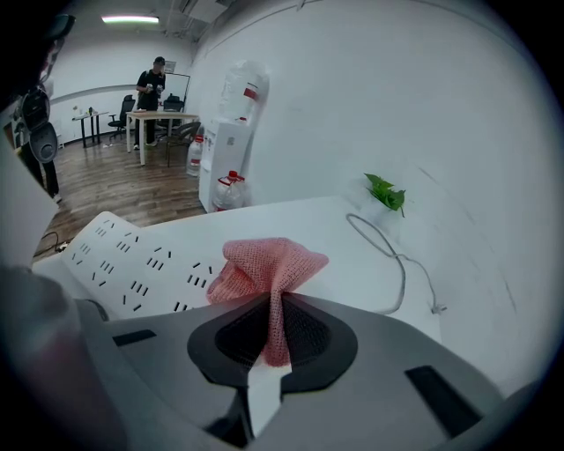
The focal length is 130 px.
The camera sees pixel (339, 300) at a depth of 7.0 inches.
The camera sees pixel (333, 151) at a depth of 23.4 inches.
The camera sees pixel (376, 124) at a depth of 16.7 inches.
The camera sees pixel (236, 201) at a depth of 40.8 inches.
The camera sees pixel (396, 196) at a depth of 17.2 inches.
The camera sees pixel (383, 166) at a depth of 18.3 inches.
